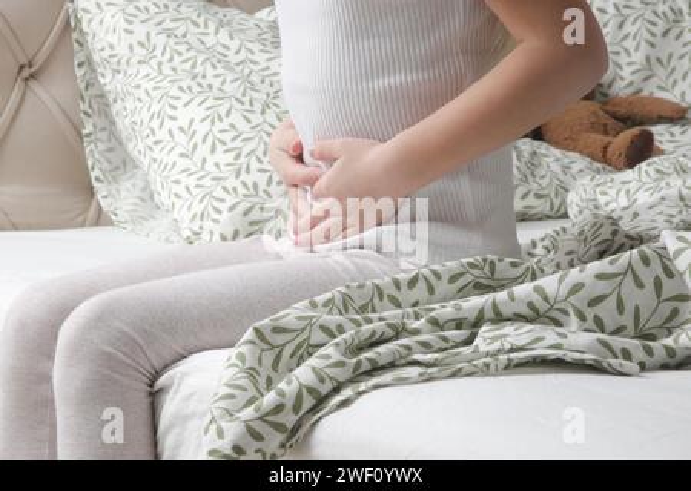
camera to the brown teddy bear near x=611, y=129 distance pls 2.82 m
